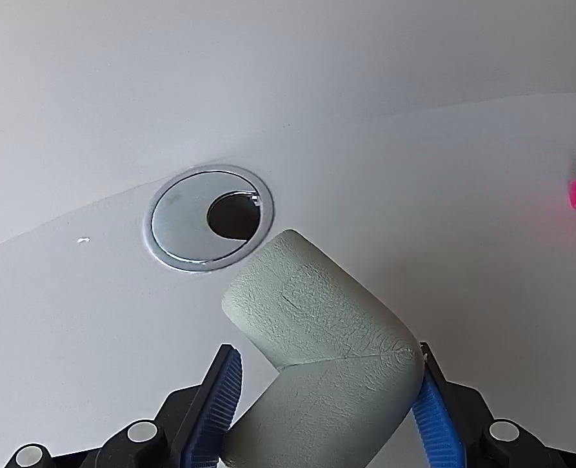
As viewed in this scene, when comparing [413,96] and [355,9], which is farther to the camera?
[413,96]

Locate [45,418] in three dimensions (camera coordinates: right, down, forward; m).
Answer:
(-0.109, 0.077, 0.138)

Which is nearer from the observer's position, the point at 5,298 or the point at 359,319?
the point at 359,319

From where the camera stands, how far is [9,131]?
154mm

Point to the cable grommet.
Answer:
(211, 220)

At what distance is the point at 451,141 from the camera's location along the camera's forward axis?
0.224m

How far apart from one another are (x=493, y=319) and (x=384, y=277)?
0.054 meters

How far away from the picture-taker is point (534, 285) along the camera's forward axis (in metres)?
0.167

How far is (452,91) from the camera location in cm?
23.6

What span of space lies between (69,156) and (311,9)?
0.138m

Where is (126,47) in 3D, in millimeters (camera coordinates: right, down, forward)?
(-72, -83, 152)

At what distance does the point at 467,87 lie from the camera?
0.777 ft

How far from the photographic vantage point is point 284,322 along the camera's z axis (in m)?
0.103

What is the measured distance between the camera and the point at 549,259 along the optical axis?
175mm

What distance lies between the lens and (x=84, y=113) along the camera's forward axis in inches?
6.55

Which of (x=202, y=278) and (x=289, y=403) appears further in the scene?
(x=202, y=278)

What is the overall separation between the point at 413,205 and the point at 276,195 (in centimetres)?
6.9

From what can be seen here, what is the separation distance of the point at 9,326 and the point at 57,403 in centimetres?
5.3
